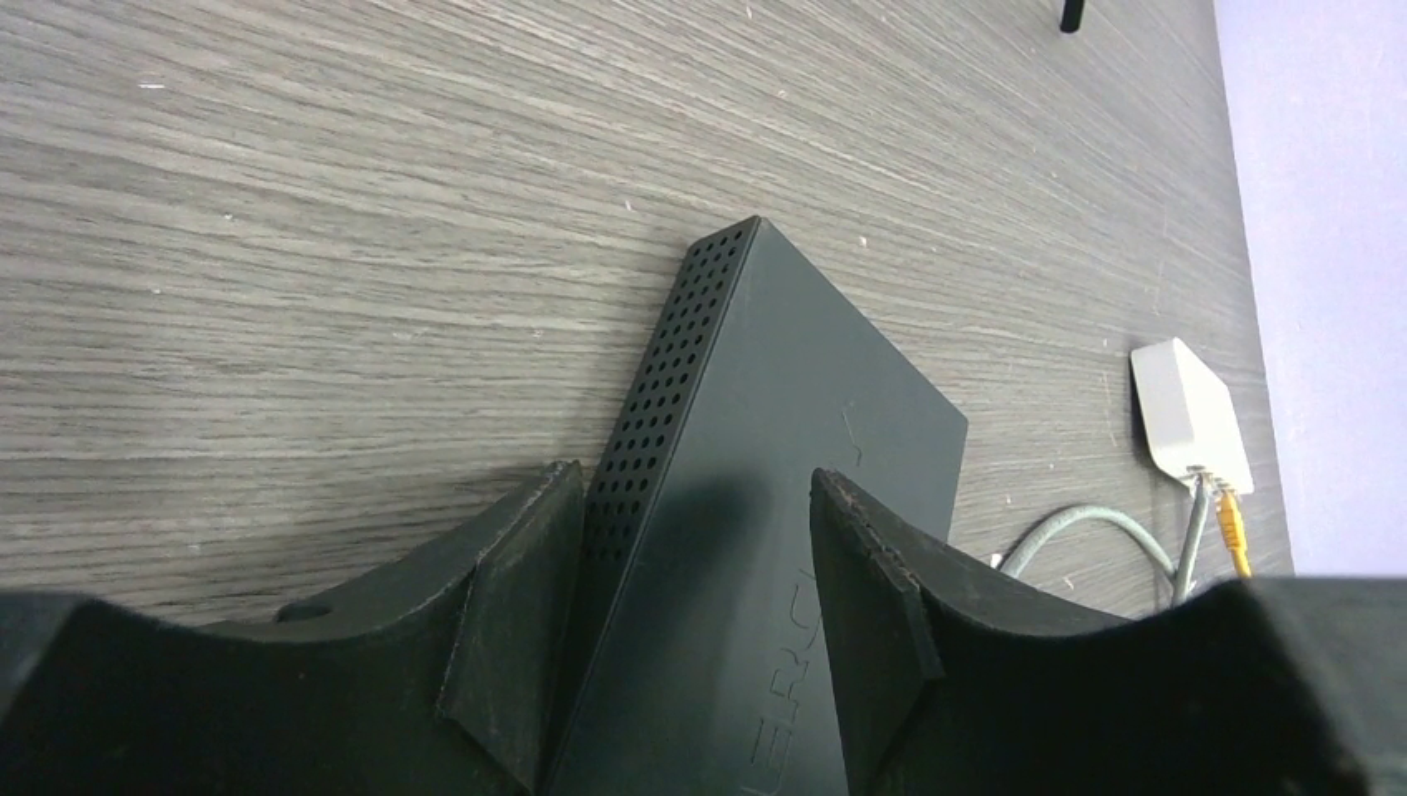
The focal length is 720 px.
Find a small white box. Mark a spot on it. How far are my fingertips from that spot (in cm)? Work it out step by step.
Where the fingertips would meet: pixel (691, 488), depth ≈ 14.9 cm
Small white box: pixel (1185, 397), depth ≈ 36.9 cm
Forward = object depth − fingertip depth = 36.9 − 14.9 = 22.0 cm
Right of the fingertips ≈ 25.3 cm
Down from the fingertips ≈ -2.1 cm
Distance = √(forward² + right² + down²) = √(22.0² + 25.3² + (-2.1)²) = 33.6 cm
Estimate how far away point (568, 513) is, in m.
0.134
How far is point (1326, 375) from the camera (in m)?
0.610
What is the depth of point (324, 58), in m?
0.130
